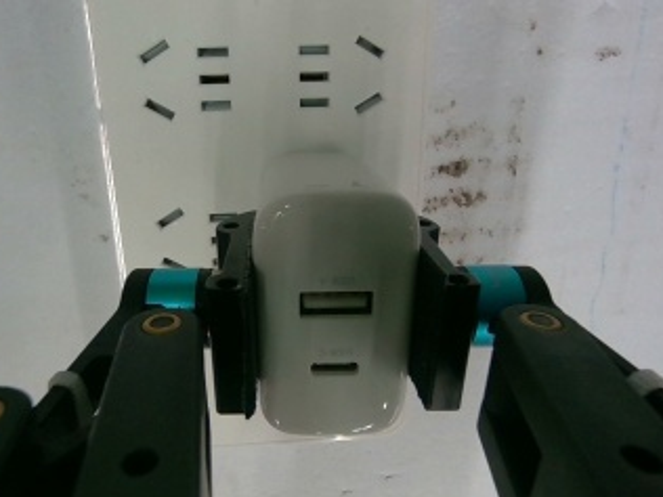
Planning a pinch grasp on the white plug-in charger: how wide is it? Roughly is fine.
About 30 mm
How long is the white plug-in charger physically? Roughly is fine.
About 69 mm
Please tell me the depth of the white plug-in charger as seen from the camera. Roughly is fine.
About 85 mm
